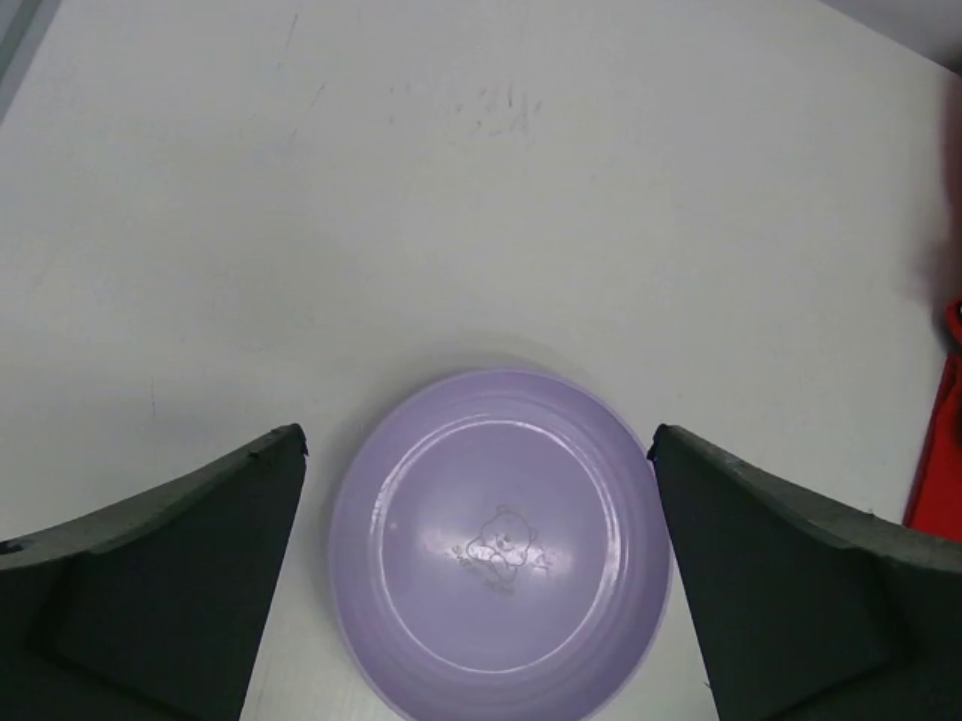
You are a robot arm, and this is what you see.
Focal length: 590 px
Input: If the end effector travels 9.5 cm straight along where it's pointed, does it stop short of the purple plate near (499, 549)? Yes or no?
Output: no
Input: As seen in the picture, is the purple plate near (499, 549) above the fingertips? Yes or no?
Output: no
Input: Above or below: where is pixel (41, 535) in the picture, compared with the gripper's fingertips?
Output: below
